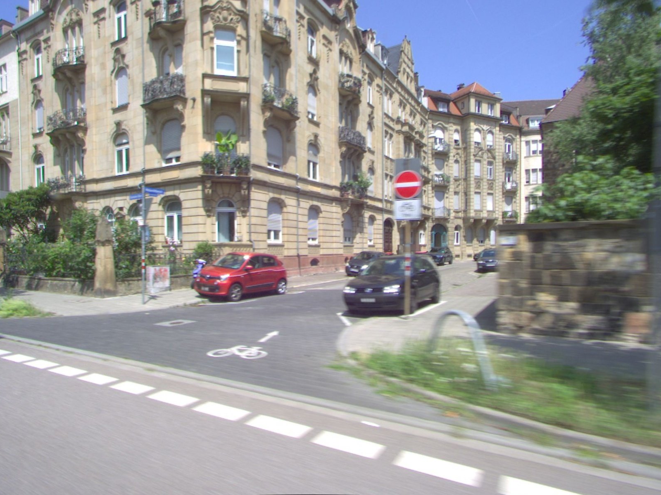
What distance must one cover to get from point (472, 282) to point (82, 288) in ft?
58.1

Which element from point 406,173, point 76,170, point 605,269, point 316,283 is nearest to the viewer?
point 605,269

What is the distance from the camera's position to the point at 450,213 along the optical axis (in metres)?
49.0

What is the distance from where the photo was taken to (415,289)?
10357 mm

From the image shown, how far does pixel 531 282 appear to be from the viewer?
23.1ft

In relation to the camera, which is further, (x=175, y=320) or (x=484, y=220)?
(x=484, y=220)

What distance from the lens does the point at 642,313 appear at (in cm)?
639

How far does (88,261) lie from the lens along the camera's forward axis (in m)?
13.3

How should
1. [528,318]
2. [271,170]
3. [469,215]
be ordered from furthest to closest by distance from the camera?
1. [469,215]
2. [271,170]
3. [528,318]

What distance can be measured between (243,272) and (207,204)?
667 centimetres

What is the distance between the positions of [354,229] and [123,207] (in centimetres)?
1549

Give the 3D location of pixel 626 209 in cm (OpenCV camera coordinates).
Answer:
(700, -86, 1007)

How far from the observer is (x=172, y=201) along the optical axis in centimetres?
2023

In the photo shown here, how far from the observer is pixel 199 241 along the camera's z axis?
61.9 feet

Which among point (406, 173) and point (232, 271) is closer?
point (406, 173)

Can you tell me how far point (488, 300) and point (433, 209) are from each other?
3657 cm

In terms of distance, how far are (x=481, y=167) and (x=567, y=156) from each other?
94.1ft

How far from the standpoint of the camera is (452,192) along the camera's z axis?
162 ft

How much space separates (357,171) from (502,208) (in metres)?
30.9

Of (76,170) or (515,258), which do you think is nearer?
(515,258)

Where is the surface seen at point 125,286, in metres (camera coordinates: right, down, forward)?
(-7.19, 1.32, 13.80)

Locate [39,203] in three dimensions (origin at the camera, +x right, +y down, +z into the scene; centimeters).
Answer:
(-1706, -249, 2283)

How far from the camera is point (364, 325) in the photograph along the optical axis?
8.76 metres
